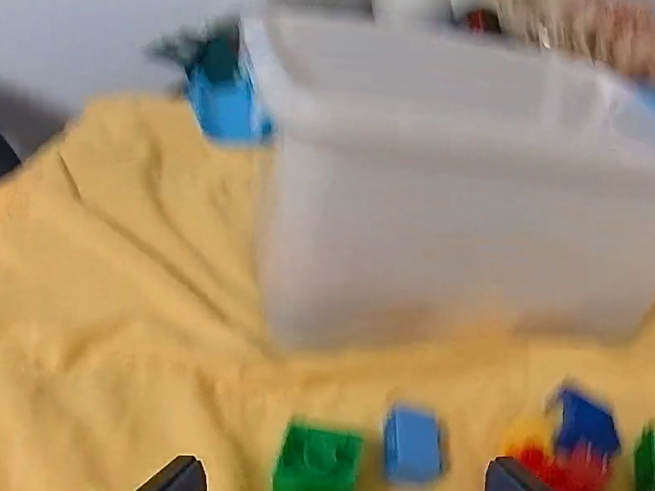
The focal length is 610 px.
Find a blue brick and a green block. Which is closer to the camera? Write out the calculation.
Blue brick: at (411, 433), depth ≈ 24.2 cm
Green block: at (315, 474), depth ≈ 21.6 cm
Compare the depths: 21.6 < 24.2
Closer to the camera: green block
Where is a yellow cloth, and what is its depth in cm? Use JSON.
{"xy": [91, 340], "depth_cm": 26.4}
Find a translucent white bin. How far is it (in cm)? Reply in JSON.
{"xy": [452, 184], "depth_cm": 24.9}
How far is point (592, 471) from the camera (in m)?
0.238
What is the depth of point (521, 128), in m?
0.229
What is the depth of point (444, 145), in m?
0.234
